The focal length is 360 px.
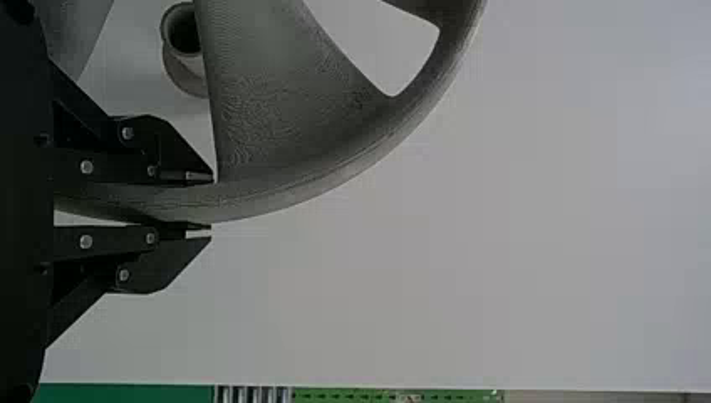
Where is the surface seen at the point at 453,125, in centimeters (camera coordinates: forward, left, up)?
(37.6, -10.0, 8.3)

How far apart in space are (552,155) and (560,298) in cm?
15.7

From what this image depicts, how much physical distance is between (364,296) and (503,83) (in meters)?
0.267

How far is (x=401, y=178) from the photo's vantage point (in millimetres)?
371

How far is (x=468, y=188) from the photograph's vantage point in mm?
380

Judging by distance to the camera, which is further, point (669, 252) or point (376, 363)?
point (669, 252)

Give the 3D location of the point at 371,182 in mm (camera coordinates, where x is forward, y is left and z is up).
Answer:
(368, -14, 23)

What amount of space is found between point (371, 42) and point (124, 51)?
235 millimetres

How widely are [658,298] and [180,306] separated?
0.522 m

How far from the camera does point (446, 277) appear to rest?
0.380m

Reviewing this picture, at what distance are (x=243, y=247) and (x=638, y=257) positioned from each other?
0.434 meters

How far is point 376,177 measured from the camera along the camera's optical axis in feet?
1.209

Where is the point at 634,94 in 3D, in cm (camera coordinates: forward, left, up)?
(40.0, -31.0, 12.3)

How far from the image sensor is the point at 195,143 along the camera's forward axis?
347mm

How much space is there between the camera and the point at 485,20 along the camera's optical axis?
1.243ft

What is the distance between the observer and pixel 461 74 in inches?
14.81

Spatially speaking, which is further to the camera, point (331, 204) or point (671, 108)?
point (671, 108)

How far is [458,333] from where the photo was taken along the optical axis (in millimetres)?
384

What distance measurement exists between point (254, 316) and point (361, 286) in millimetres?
110

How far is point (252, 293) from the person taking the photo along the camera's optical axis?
0.356 metres
